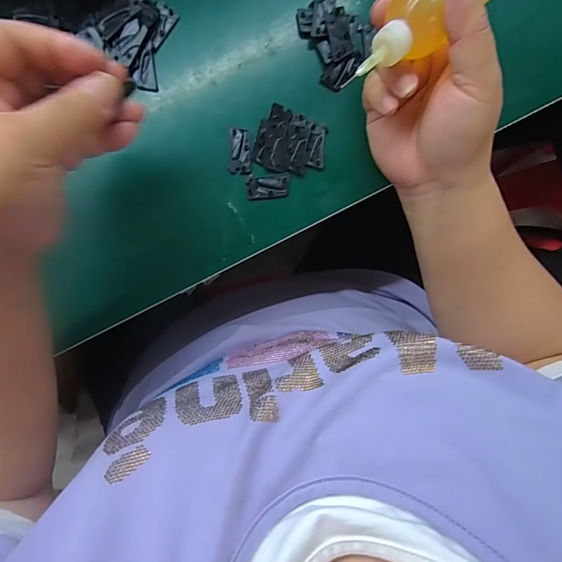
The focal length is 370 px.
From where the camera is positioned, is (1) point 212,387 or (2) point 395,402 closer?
(2) point 395,402

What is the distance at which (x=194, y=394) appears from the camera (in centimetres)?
23.5

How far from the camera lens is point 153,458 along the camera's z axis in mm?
192

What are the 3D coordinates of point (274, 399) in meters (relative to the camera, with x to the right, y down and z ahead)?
(-0.005, 0.070, 0.212)

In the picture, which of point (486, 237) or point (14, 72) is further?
point (486, 237)

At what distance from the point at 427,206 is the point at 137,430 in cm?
25.6

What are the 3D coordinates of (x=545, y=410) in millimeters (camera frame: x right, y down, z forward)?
(143, 70, 205)

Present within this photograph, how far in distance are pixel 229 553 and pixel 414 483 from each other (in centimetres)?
9.2

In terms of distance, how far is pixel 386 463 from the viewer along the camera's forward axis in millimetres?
185

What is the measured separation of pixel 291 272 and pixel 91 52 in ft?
1.31

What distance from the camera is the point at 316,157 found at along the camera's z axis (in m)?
0.30

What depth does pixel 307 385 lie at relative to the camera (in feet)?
0.73

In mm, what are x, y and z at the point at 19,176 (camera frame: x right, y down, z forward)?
(-117, -47, 160)

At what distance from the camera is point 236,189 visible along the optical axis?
0.29 meters

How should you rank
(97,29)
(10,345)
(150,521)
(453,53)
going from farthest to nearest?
(97,29) > (453,53) > (10,345) > (150,521)

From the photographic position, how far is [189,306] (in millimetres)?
482

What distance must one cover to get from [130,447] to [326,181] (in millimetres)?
235

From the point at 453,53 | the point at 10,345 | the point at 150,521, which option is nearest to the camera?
the point at 150,521

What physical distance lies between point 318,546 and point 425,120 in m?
0.26

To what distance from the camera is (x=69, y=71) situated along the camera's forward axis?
0.610 ft

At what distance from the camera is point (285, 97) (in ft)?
0.96

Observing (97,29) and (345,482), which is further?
(97,29)

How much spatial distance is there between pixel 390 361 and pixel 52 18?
0.34 meters
